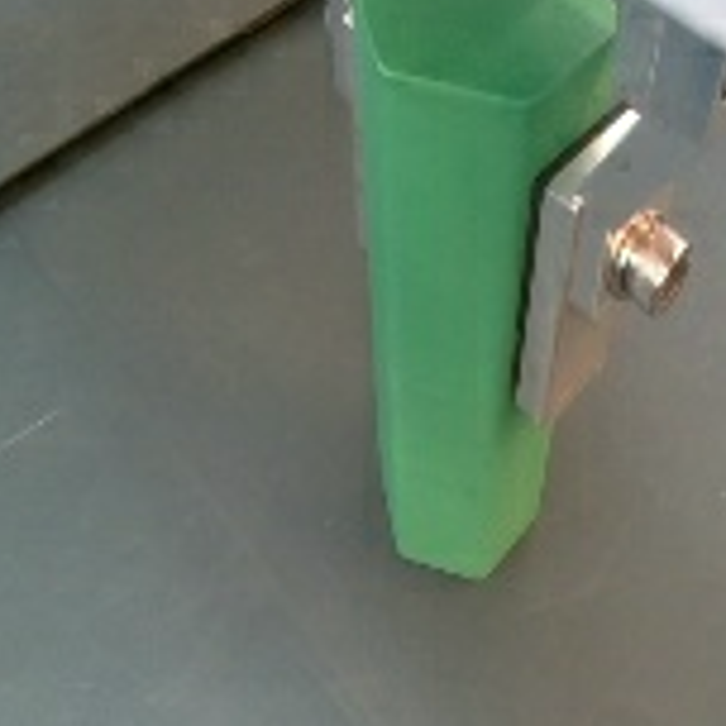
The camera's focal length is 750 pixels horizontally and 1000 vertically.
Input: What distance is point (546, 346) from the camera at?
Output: About 13.3 centimeters
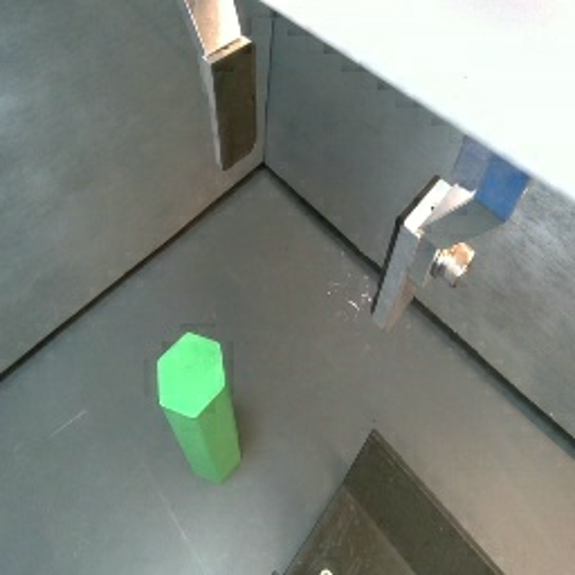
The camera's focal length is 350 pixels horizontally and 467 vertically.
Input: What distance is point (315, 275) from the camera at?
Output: About 35.8 centimeters
